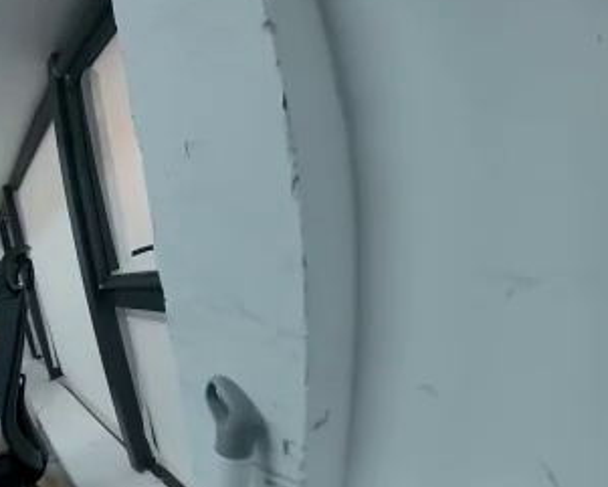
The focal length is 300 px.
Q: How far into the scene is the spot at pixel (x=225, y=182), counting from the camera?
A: 0.140 metres
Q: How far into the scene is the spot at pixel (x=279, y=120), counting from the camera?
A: 0.124 metres
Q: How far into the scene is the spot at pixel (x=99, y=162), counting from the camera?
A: 0.899 metres
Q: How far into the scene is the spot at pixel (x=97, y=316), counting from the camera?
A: 0.884 metres
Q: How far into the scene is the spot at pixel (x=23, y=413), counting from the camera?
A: 0.594 metres
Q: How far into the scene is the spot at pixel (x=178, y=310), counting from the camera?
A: 0.167 metres
